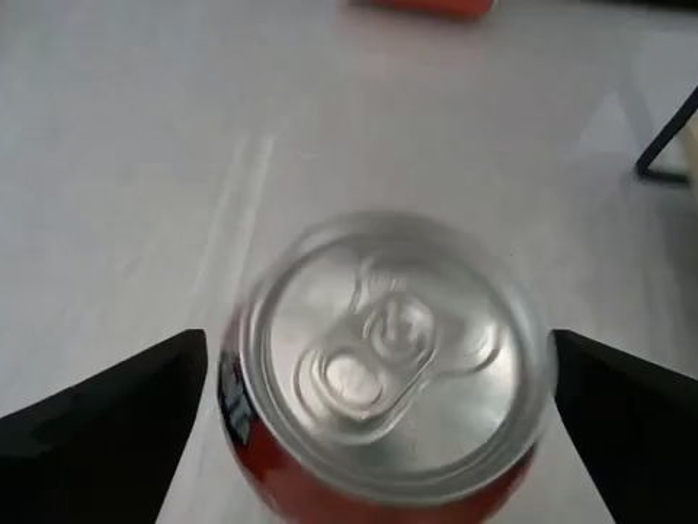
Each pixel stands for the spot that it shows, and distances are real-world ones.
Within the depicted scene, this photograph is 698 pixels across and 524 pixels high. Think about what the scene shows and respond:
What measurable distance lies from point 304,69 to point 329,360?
0.285m

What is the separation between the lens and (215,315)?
215mm

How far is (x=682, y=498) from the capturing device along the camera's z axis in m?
0.071

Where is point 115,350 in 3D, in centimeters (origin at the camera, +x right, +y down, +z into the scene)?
(-10.3, 3.9, 20.1)

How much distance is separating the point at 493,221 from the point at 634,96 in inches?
6.83

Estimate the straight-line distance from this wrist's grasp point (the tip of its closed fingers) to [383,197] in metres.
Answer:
0.166

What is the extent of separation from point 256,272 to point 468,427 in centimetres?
16.6

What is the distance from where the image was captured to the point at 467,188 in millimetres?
276

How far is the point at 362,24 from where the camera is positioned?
14.23 inches

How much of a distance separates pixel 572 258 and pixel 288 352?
21.4cm

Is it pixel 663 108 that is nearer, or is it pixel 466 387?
pixel 466 387

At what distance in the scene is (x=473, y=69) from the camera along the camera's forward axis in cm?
34.2

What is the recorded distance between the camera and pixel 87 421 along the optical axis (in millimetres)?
62

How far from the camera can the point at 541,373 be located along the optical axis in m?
0.087

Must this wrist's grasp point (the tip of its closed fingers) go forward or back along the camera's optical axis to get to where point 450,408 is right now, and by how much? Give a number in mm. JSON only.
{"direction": "back", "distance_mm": 28}

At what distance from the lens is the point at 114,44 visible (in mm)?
319

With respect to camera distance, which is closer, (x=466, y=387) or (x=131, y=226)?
(x=466, y=387)

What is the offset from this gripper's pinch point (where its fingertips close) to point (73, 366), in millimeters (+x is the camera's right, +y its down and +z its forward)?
(-123, 24, 85)

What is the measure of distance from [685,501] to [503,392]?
29 millimetres

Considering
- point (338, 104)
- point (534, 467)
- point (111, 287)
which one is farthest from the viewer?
point (338, 104)

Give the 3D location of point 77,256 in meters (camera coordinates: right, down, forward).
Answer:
(-0.133, -0.003, 0.224)

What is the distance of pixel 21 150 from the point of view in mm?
258

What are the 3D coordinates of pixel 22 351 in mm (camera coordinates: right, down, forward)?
(-142, 39, 196)

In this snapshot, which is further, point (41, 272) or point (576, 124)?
point (576, 124)

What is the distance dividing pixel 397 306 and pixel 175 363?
4.3 centimetres

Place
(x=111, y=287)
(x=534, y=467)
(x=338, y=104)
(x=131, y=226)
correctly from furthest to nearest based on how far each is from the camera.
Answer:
(x=338, y=104)
(x=131, y=226)
(x=111, y=287)
(x=534, y=467)

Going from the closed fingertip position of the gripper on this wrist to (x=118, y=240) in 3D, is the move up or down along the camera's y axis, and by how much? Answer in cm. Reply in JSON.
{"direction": "up", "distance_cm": 3.1}
